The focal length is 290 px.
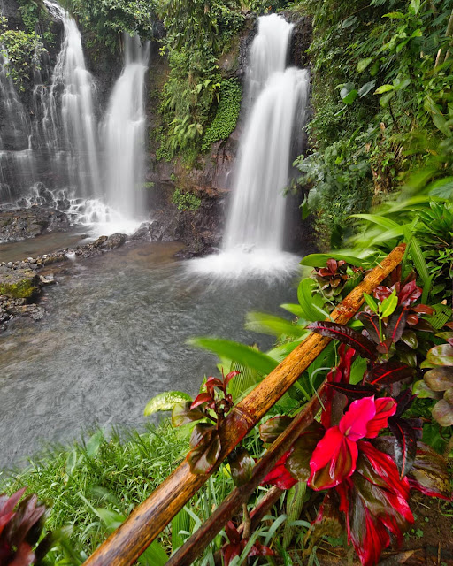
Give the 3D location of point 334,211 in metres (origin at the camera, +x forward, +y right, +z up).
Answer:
(4.07, 1.51, 1.00)

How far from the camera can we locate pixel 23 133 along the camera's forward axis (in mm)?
13727

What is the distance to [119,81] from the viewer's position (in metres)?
13.2

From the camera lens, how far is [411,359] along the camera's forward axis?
0.96 meters

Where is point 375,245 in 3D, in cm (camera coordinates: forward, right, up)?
(188, 96, 24)

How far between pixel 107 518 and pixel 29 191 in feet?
54.2

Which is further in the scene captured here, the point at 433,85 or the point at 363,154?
the point at 363,154

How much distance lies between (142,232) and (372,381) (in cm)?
1102

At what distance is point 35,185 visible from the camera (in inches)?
551

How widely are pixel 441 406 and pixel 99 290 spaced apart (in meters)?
7.33

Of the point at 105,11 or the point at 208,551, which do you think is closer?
the point at 208,551

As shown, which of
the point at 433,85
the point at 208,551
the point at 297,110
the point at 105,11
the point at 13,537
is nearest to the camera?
the point at 13,537

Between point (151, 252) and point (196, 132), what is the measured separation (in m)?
4.39

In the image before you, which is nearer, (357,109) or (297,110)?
(357,109)

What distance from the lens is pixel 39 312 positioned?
6.20 meters

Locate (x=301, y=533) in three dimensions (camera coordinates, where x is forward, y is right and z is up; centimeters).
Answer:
(87, 22, -75)

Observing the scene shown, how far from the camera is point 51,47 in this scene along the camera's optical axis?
531 inches

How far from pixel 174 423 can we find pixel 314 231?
322 inches

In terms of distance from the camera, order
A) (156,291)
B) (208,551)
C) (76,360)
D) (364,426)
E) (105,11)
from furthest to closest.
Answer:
(105,11) > (156,291) > (76,360) > (208,551) > (364,426)

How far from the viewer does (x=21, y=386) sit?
14.6 feet

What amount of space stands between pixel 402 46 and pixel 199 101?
894 cm

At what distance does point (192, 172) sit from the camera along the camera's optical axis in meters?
10.5

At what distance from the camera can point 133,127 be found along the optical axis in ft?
42.7
